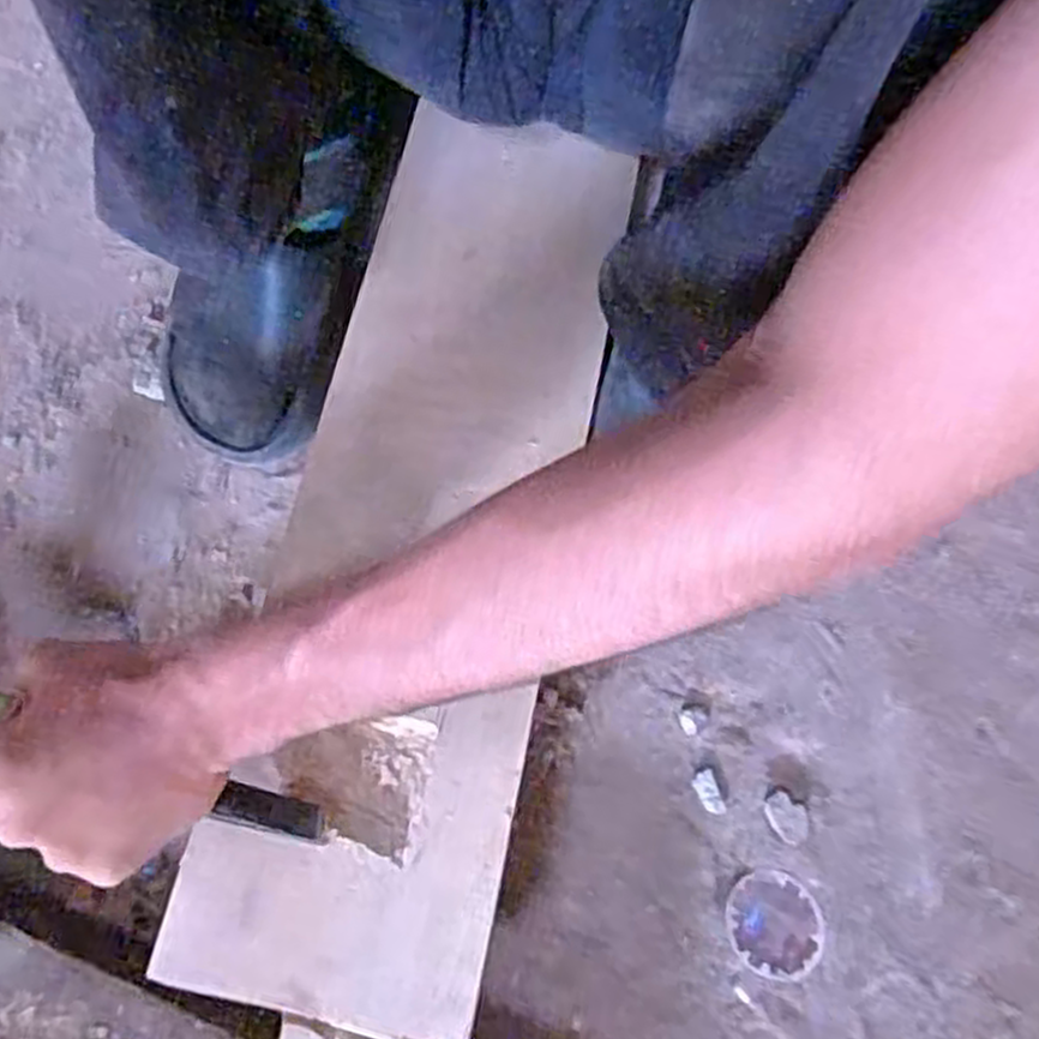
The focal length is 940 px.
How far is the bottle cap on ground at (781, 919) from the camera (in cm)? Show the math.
Opposite edges: (775, 869), (775, 983)
Actual size ≈ 6.4 cm
Size in the image = 983 - 869 = 114 px
Depth = focal length × actual size / size in the image = 940 × 6.4 / 114 = 52.8 cm
